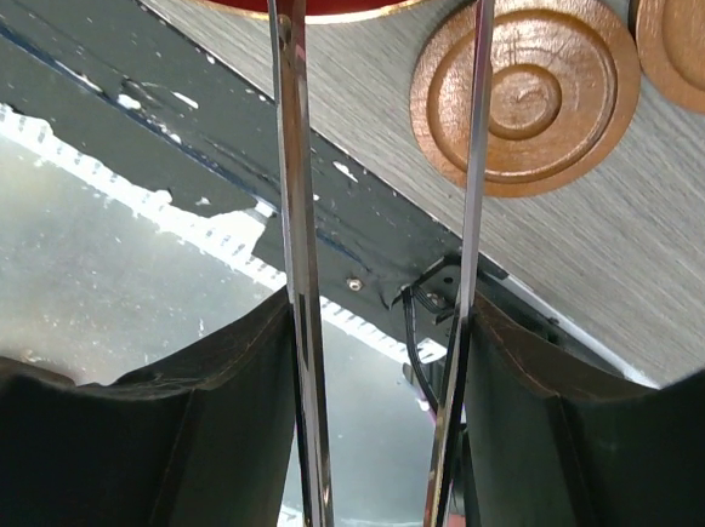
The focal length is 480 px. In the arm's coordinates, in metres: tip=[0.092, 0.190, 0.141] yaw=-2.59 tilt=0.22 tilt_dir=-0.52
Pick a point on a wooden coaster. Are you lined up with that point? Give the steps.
Wooden coaster: pixel (564, 96)
Where the gripper would land: (410, 122)
Error right in the picture ≈ 0.074 m
Error up in the picture ≈ 0.018 m
Picture right, in the arm's axes = (cos(yaw), sin(yaw)) = (cos(-2.59), sin(-2.59)) = (-0.852, -0.524)
Picture up, in the arm's axes = (-sin(yaw), cos(yaw)) = (0.524, -0.852)
Move = error right * picture right + error up * picture up = 0.074 * (-0.852, -0.524) + 0.018 * (0.524, -0.852) = (-0.054, -0.054) m
New position = tip + move = (0.092, 0.190) + (-0.054, -0.054) = (0.038, 0.136) m
Length of the move = sqrt((-0.054)^2 + (-0.054)^2) = 0.076 m
Lined up (within 0.02 m)? 0.076 >= 0.02, so no
